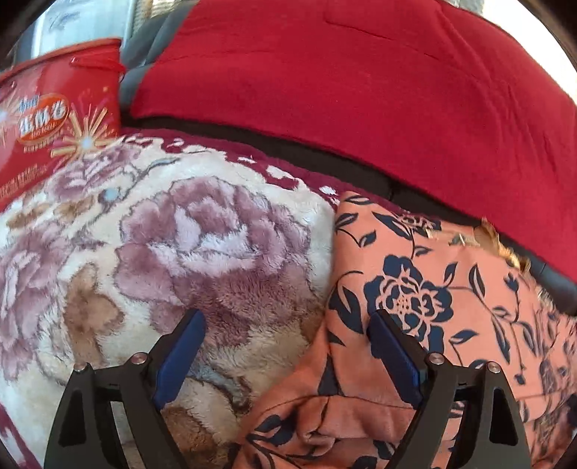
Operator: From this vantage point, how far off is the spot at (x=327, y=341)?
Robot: I'd estimate 105 millimeters.
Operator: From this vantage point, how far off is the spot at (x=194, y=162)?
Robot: I'd estimate 201 millimeters.
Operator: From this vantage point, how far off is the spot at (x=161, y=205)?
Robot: I'd estimate 148 millimeters.
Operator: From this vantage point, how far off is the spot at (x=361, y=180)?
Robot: I'd estimate 281 millimeters.
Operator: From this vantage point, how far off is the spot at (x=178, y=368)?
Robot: I'd estimate 70 millimeters.
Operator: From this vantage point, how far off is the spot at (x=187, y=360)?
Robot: I'd estimate 78 millimeters.
